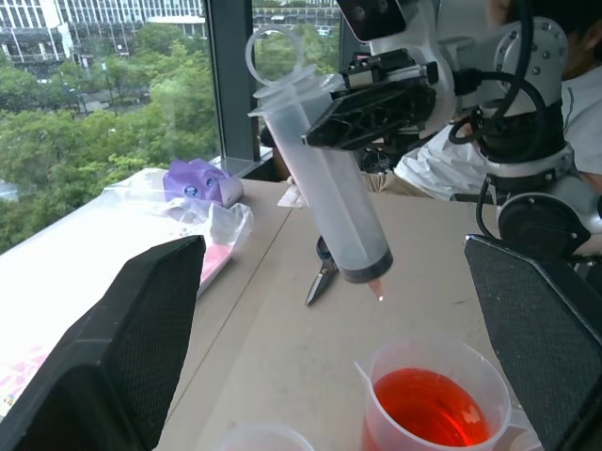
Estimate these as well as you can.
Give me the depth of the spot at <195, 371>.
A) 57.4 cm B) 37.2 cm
B
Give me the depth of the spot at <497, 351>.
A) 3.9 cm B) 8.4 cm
B
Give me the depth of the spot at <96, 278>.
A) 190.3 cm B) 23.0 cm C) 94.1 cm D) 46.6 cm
D
